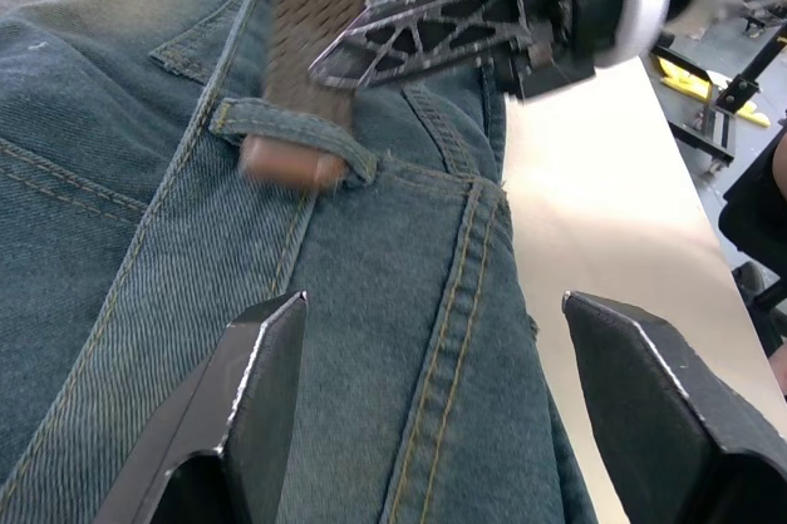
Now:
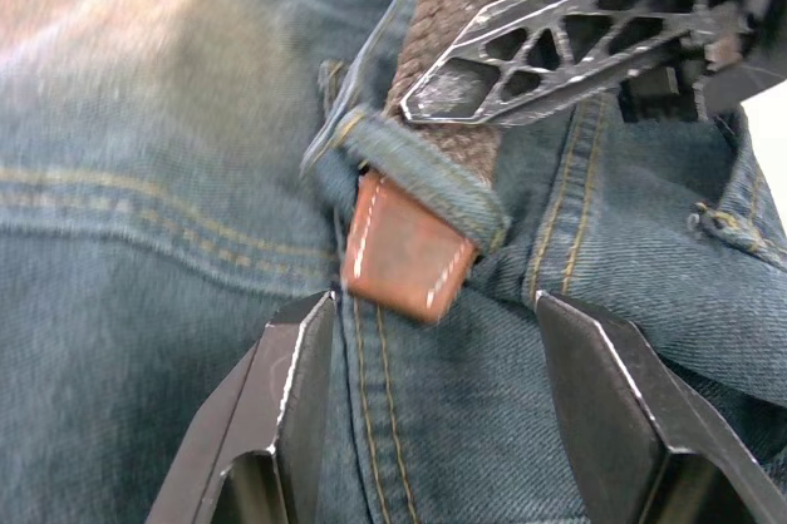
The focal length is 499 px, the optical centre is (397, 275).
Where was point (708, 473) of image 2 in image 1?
on the gripper
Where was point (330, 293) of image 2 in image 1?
on the gripper
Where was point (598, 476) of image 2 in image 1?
on the gripper
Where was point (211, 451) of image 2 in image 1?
on the gripper
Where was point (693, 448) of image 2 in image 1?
on the gripper
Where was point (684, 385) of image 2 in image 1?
on the gripper
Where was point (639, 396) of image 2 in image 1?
on the gripper
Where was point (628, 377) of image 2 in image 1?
on the gripper
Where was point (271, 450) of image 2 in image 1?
on the gripper
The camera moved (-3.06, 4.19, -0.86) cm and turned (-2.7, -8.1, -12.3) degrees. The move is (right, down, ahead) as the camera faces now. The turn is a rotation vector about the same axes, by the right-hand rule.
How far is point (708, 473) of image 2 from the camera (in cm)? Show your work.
Same point in image 1: it moves with the camera, so can't triangulate
Depth ≈ 5.9 cm
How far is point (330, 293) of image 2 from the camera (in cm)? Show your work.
Same point in image 1: it moves with the camera, so can't triangulate
Depth ≈ 11.1 cm
